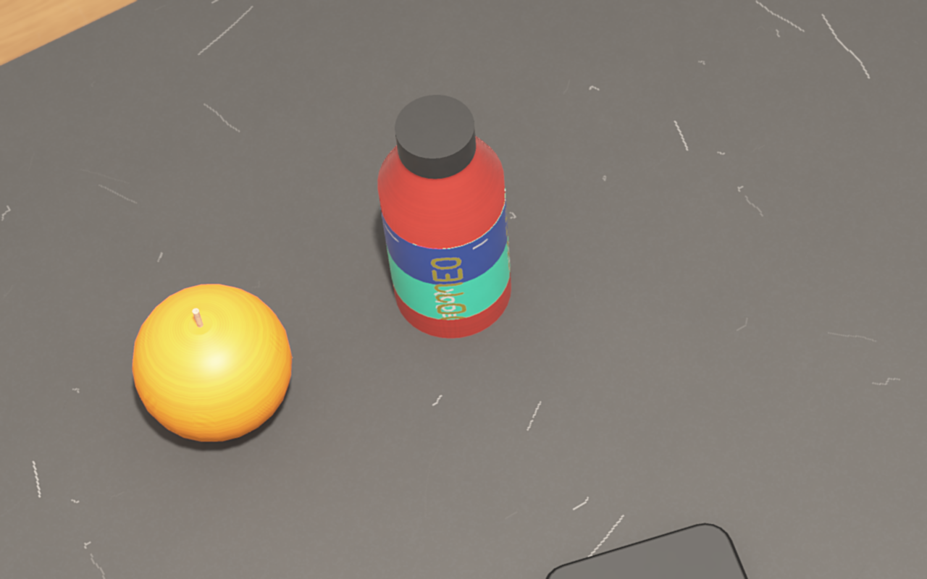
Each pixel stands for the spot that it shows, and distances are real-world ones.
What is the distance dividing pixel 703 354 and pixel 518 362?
7.6cm

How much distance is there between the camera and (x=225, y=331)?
757mm

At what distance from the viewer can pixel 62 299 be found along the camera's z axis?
0.838 m

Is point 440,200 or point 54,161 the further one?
point 54,161

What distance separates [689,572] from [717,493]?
4.0 cm

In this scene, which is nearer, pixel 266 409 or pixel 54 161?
pixel 266 409

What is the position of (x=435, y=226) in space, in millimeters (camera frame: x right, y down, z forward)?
(-11, -24, 749)

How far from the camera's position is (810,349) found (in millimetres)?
803

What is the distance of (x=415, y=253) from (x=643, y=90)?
0.169m

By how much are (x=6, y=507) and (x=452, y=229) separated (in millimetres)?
213

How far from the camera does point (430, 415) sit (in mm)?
797

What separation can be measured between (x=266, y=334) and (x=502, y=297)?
0.105 metres

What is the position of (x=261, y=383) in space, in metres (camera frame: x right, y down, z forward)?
(-0.078, 0.036, 0.761)

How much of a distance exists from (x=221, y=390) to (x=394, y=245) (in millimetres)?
89

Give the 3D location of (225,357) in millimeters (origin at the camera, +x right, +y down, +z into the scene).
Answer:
(-91, 26, 753)

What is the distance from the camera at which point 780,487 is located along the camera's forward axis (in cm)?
77.0

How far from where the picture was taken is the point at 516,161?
863 millimetres

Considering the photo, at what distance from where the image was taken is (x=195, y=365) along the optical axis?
0.752m

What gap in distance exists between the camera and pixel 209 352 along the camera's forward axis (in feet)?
2.469

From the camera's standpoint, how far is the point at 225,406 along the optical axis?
75.6cm

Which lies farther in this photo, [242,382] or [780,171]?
[780,171]
